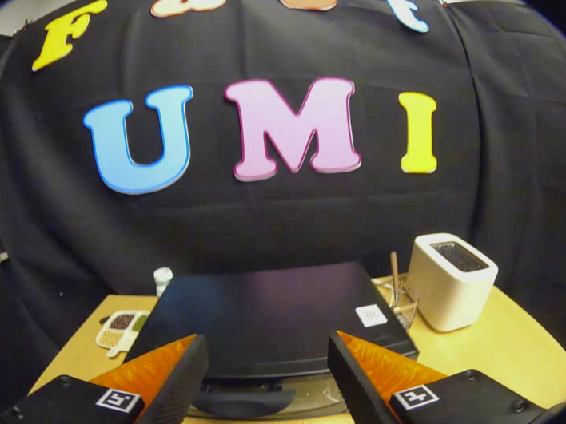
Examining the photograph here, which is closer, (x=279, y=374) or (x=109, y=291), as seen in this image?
(x=279, y=374)

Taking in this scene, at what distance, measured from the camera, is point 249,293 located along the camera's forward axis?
36.3 centimetres

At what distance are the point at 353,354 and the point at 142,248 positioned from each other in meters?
0.755

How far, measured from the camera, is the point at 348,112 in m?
0.679

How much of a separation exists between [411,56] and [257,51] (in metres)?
0.512

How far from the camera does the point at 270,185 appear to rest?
0.709 metres

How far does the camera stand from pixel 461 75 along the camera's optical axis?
68.8 centimetres

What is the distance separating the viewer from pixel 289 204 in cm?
73.2

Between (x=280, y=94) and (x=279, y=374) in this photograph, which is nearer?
(x=279, y=374)

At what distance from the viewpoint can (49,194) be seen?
0.574 m

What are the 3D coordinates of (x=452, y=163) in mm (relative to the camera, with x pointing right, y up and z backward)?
(598, 207, -775)

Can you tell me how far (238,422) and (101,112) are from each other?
886 millimetres

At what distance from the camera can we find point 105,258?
689mm

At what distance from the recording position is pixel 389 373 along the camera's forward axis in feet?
0.275

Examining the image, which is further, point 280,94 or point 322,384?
point 280,94

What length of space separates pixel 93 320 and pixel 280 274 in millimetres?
546

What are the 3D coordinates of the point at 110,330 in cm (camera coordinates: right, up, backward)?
(-41.2, -31.9, -46.5)
